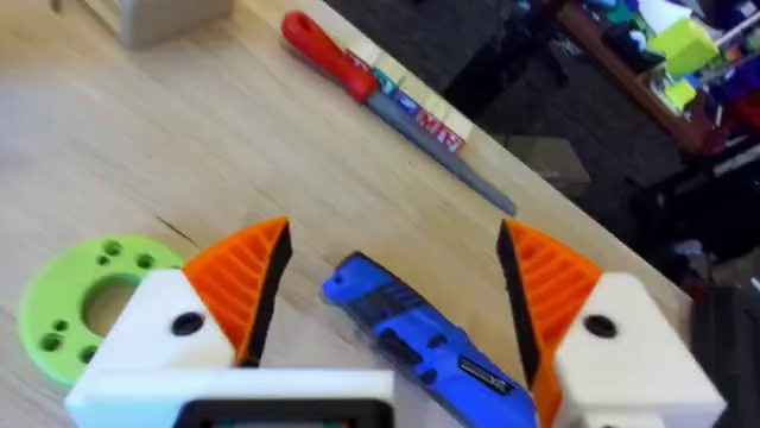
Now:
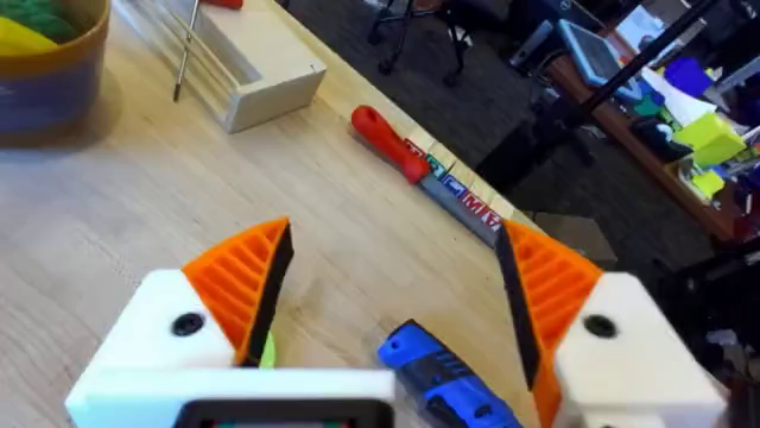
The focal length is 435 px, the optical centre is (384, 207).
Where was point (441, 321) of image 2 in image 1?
[393, 250]
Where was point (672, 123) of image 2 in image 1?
[646, 30]
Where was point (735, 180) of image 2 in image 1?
[707, 89]
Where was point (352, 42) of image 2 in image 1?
out of view
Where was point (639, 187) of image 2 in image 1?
[613, 104]
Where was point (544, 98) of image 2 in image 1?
[516, 11]
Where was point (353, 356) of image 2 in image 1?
[295, 294]
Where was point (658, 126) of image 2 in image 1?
[631, 34]
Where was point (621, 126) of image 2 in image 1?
[593, 35]
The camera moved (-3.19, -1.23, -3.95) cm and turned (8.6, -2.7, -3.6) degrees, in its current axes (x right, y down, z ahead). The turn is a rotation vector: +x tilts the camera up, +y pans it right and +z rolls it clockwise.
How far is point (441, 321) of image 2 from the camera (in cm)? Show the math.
Match in image 1: (393, 250)
Lens distortion: small
Corrected for the turn = (393, 250) rotated by (-8.6, 2.7, 3.6) degrees = (409, 319)
Shift in x = 409 - 441 = -32 px
Pixels from centre = 409 - 384 = 25 px
Depth = (focal length × move right - pixels from centre × move ahead) / shift = (435 × (-3.19) - 25 × (-3.95)) / (-32) = (-1387.65 - (-98.75)) / (-32) = -1288.9 / (-32) = 40.3 cm
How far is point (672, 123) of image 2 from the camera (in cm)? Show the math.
Match in image 1: (646, 30)
Lens distortion: small
Corrected for the turn = (646, 30) rotated by (-8.6, 2.7, 3.6) degrees = (670, 115)
Shift in y = 115 - 123 = -8 px, too small to triangulate
Depth by eye ≈ 131.5 cm
